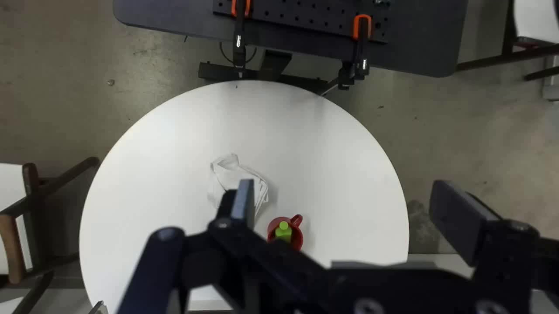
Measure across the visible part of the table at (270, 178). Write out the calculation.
True size ≈ 83.3 cm
Opposite edges: (83, 211), (388, 158)
Size in pixels = √((388 - 83)² + (211 - 158)²) = 310 px
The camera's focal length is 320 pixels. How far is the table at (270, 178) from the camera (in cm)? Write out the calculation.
Distance = focal length · true size / size in pixels = 320 · 83.3 / 310 = 86.0 cm
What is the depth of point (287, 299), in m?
0.083
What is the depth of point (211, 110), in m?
0.840
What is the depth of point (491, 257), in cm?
9.3
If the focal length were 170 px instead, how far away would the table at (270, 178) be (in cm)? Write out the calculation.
Distance = focal length · true size / size in pixels = 170 · 83.3 / 310 = 45.7 cm
